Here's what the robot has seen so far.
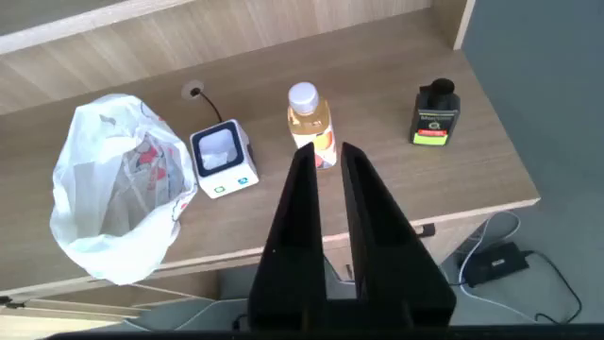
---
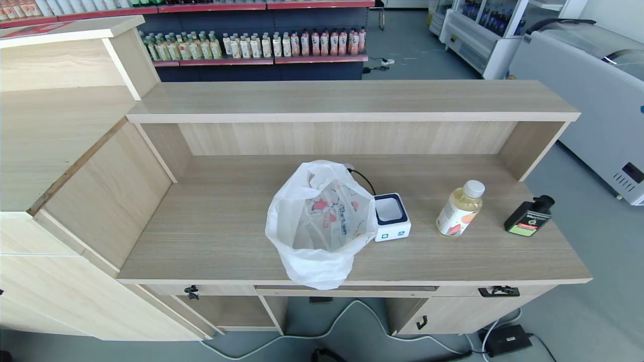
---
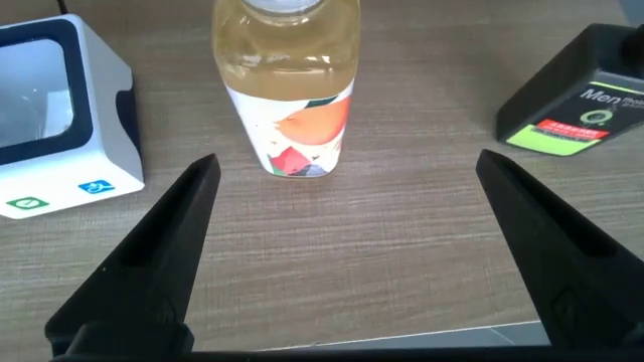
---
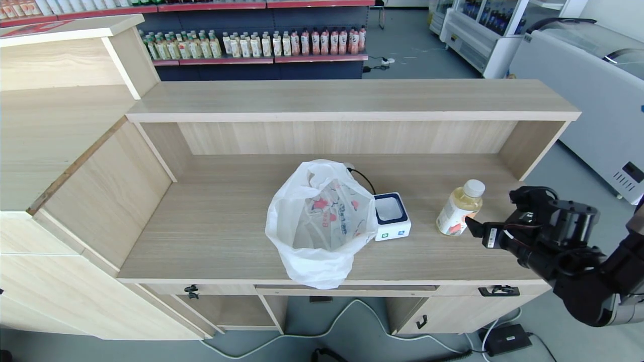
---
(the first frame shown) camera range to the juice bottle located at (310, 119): 45 cm
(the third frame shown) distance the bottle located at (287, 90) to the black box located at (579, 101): 19 cm
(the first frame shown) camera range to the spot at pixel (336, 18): 66 cm
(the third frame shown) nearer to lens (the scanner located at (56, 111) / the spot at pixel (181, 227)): The spot at pixel (181, 227)
